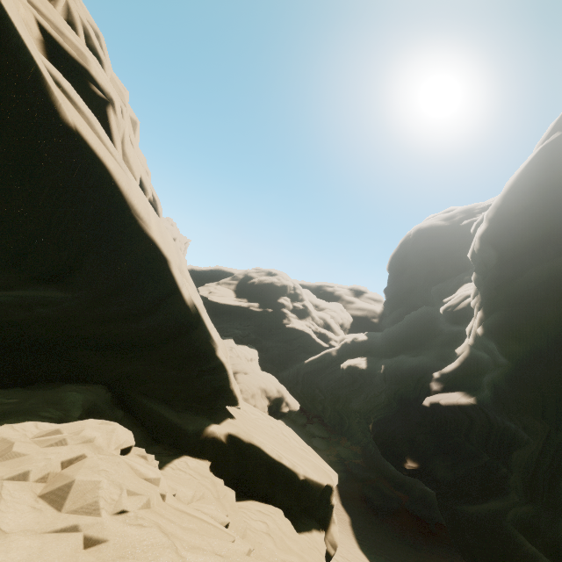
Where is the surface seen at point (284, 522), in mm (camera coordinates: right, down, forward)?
(88, 6955, 8078)

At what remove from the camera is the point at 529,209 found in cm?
2073

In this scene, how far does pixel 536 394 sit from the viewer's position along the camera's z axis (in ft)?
56.2

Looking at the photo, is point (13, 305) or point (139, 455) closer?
point (139, 455)

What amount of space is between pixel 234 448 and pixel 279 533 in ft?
8.57

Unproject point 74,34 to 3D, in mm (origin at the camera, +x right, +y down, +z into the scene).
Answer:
(-6439, -7670, 8750)

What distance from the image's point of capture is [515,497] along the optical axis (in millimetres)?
18594

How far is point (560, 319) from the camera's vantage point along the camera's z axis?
16672 mm

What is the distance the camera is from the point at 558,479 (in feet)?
46.8

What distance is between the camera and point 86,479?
125 inches

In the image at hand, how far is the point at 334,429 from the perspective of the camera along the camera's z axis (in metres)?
46.8

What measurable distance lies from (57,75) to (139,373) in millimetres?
7953

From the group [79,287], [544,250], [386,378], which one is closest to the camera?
[79,287]

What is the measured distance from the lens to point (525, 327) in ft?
60.2

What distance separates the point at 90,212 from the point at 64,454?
4694mm

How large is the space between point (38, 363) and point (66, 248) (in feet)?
16.0

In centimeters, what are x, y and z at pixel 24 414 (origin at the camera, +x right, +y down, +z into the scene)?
(-495, 258, 541)

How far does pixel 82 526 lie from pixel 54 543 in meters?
0.24

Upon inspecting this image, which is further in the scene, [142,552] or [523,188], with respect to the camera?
[523,188]

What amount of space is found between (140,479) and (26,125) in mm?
6402

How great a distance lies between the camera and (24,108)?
16.9 ft

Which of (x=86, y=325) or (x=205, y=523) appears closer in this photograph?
(x=205, y=523)

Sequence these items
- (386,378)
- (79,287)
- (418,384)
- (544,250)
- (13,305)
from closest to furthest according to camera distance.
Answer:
(79,287) → (13,305) → (544,250) → (418,384) → (386,378)
